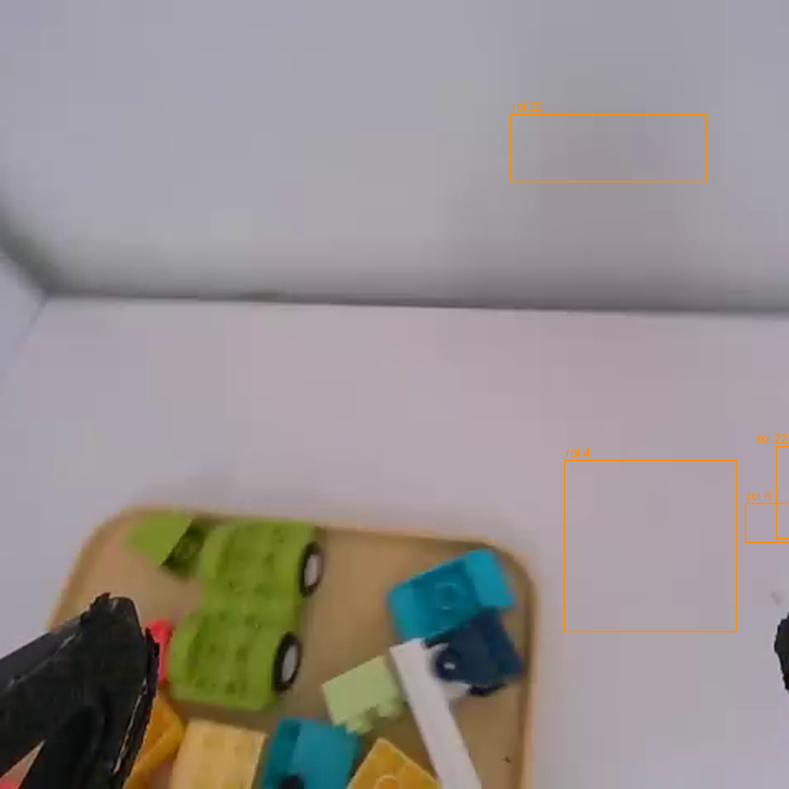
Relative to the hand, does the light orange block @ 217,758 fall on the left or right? Left
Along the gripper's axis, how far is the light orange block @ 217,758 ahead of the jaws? 12.4 cm
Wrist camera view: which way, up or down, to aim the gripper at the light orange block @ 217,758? Down
